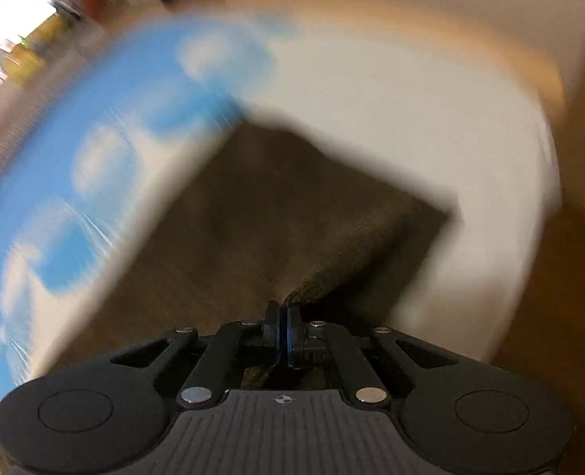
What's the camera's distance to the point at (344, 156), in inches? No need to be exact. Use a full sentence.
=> From where the picture was taken, the point at (344, 156) is about 12in away.
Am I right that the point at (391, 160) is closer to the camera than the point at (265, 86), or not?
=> yes
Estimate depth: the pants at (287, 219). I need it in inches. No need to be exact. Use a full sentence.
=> Relative to the camera, the pants at (287, 219) sits at a depth of 11in.
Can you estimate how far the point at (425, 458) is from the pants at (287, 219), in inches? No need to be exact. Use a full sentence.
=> As the crow flies, the pants at (287, 219) to the point at (425, 458) is 10in.
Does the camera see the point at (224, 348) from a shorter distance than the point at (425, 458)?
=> no
